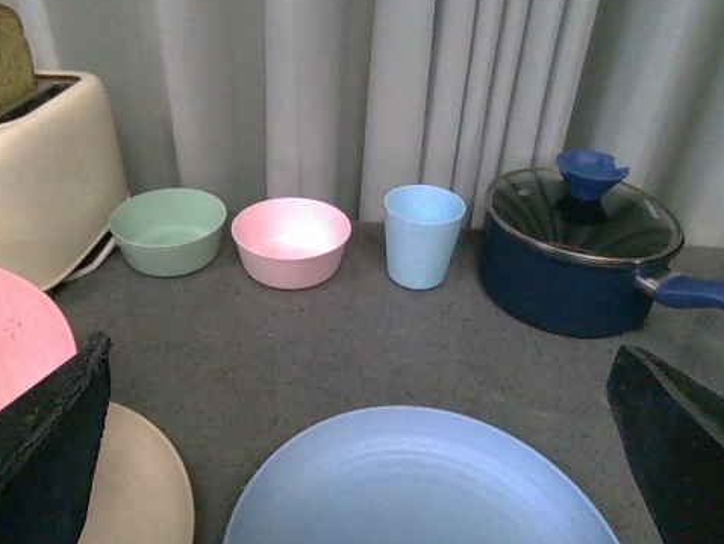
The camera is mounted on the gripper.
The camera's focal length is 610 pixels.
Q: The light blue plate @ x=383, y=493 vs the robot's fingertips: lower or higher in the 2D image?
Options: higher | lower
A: lower
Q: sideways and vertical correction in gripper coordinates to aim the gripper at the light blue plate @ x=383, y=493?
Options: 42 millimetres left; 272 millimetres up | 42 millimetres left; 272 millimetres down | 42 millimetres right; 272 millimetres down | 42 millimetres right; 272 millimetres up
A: 42 millimetres right; 272 millimetres down
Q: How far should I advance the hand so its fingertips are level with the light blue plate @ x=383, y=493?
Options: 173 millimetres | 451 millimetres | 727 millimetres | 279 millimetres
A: 173 millimetres
